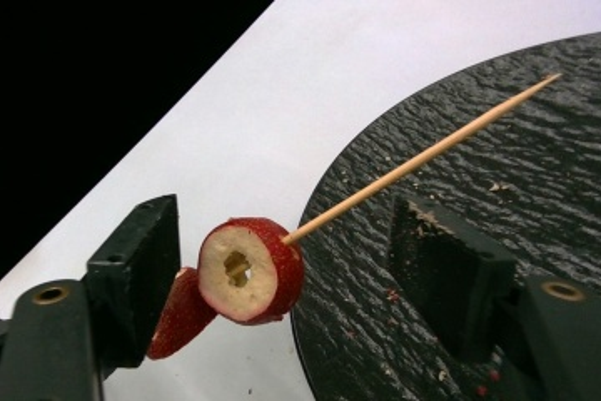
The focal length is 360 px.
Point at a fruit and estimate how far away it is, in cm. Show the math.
Pixel: (254, 258)
Edge pixels: (251, 218), (251, 323)
Span in pixels = 323 - 218 = 105 px
Physical span ≈ 2.6 cm
Distance = focal length * physical span / span in pixels = 360 * 2.6 / 105 = 8.9 cm
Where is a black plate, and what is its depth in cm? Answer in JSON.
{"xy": [540, 156], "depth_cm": 15.2}
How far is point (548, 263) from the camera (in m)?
0.129
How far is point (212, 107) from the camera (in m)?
0.388
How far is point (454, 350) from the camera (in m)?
0.074
